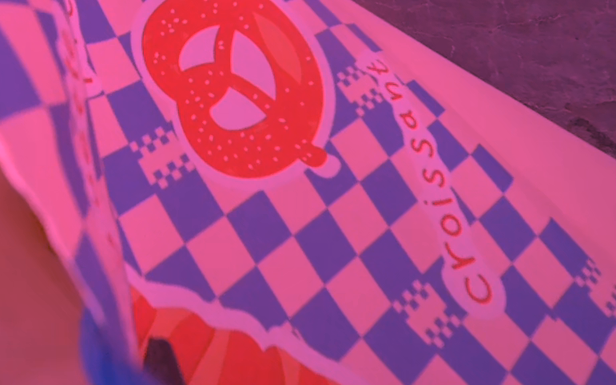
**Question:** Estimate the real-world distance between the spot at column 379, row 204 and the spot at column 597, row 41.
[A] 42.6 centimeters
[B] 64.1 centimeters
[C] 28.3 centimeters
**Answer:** [C] 28.3 centimeters

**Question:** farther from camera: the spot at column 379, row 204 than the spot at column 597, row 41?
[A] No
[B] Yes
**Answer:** [A] No

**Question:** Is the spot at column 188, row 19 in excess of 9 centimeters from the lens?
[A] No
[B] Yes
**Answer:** [B] Yes

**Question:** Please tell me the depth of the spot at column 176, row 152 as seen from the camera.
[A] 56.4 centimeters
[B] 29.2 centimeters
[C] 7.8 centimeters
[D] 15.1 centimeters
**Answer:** [D] 15.1 centimeters

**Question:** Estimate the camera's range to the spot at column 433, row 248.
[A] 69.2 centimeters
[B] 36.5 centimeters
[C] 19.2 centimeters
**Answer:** [C] 19.2 centimeters

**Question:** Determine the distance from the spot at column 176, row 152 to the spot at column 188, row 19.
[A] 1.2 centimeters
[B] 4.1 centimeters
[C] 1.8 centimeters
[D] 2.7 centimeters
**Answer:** [B] 4.1 centimeters

